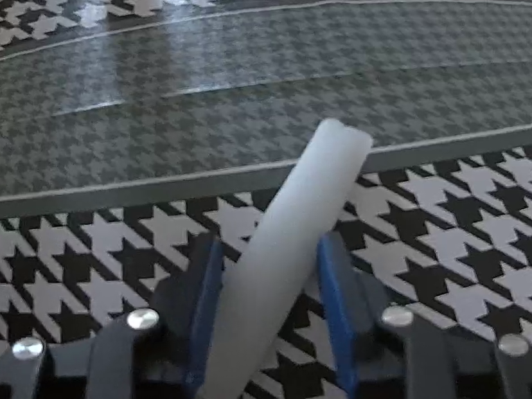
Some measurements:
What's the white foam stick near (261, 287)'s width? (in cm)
2.2 centimetres

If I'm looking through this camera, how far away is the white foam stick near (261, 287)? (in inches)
4.6 inches

